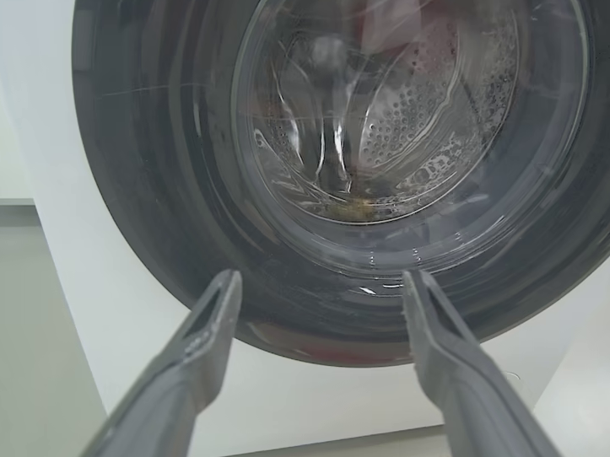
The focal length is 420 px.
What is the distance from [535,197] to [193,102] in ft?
0.99

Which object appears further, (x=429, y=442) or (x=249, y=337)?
(x=429, y=442)

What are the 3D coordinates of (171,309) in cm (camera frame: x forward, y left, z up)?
(36.8, 11.7, -7.3)

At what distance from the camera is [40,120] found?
28.2 centimetres

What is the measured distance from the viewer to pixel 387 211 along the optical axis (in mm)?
399

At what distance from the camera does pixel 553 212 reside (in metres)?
0.37

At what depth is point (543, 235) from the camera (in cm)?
37.4

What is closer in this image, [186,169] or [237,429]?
[186,169]

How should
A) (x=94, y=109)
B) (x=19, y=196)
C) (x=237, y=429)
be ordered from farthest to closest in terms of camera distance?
(x=19, y=196), (x=237, y=429), (x=94, y=109)

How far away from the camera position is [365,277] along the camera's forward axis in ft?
1.24

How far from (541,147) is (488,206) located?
67 mm

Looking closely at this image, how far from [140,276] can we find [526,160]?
0.35m

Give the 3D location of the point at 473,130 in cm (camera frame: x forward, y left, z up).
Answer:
(37.8, -15.6, 9.0)

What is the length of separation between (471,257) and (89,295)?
0.34 m

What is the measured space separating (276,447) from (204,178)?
1.282 feet

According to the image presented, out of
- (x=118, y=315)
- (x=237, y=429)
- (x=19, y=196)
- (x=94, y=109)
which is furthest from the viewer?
(x=19, y=196)

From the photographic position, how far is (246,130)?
310 mm

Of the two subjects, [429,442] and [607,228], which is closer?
[607,228]

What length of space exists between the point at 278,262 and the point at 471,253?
18.5 cm

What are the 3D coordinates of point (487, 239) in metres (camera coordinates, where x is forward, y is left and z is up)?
(0.386, -0.173, -0.012)

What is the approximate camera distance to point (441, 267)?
389 millimetres

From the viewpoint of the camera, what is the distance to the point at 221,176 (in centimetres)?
31.0

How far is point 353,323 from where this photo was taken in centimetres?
37.9
